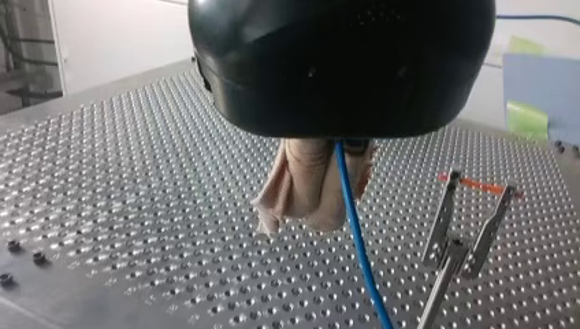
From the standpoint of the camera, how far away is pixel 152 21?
1.495 meters

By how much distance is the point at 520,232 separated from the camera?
49.1 centimetres

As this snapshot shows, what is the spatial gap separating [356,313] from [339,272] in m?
0.050

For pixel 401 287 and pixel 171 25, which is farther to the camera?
pixel 171 25

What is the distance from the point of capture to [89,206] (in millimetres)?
430

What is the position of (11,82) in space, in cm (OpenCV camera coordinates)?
(-131.9, -44.0, 193.7)

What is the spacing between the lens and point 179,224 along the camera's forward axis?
0.422 m

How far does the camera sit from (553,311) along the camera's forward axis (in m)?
0.377

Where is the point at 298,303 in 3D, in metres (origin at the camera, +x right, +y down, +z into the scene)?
(0.003, 0.106, 0.349)

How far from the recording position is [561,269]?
1.423 feet

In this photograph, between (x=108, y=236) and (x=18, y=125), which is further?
(x=18, y=125)

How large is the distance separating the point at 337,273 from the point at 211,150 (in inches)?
10.86

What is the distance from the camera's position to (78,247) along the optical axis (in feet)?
1.231

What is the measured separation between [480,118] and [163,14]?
1.122 metres

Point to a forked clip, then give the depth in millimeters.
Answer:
[457,243], 242 millimeters

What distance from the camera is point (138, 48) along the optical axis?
1.564m

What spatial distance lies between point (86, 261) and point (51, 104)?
380 mm

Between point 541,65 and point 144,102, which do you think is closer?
point 144,102
